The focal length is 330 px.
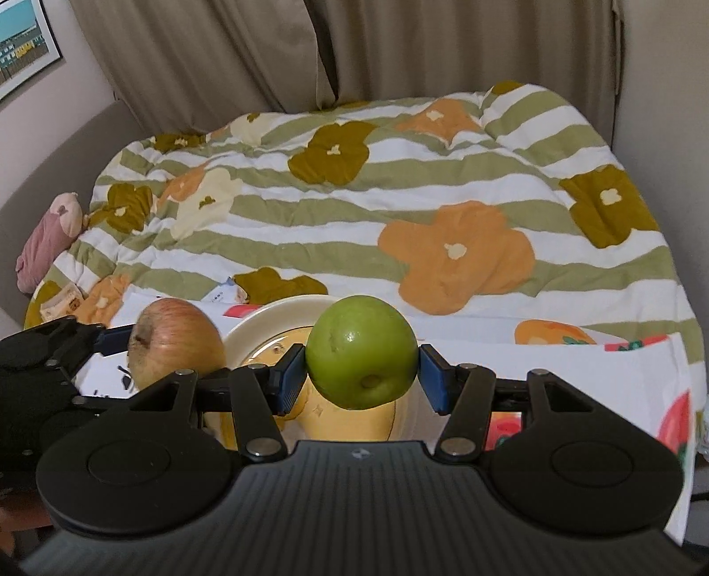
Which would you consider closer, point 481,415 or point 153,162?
point 481,415

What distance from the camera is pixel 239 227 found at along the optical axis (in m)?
0.785

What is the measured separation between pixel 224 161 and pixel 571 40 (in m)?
1.277

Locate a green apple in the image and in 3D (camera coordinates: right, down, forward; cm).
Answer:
(361, 349), at (0.1, 2.9, 12.1)

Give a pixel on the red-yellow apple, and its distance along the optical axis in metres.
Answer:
(177, 343), 0.168 metres

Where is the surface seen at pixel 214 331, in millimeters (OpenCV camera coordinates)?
(-92, 38, 194)

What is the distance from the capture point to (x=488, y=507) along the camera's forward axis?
0.039 m

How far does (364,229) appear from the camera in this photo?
659 mm

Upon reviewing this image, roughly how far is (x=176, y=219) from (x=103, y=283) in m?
0.324

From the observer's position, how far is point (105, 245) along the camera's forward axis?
2.796 ft

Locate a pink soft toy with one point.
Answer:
(48, 239)

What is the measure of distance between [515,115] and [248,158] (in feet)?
2.677

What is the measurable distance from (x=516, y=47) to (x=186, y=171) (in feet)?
4.213

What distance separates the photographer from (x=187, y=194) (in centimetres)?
94.8

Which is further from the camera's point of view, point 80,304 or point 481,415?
point 80,304

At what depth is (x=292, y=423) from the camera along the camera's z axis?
0.259m

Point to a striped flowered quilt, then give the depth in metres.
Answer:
(354, 199), 0.740 metres

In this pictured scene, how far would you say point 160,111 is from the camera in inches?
50.72

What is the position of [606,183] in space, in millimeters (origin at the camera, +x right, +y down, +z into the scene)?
(543, -196, 555)

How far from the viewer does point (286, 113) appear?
1.160 metres

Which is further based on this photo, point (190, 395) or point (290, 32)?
point (290, 32)
